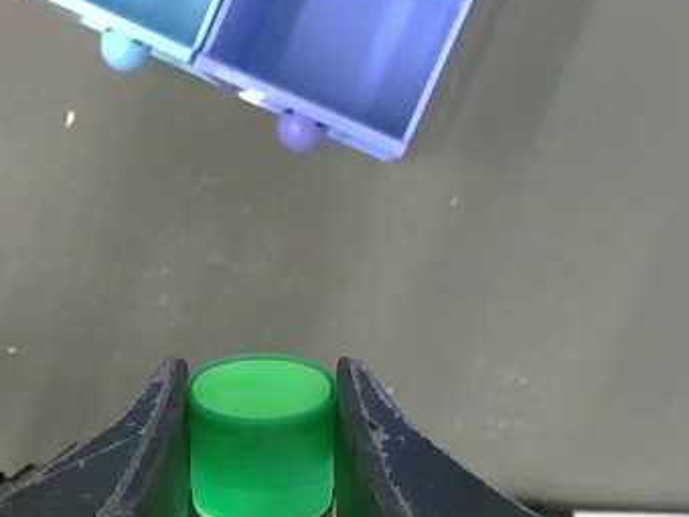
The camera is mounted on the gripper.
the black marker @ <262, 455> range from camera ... 133 mm
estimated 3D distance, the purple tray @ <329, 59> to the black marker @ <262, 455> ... 227 mm
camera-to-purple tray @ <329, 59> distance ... 328 mm
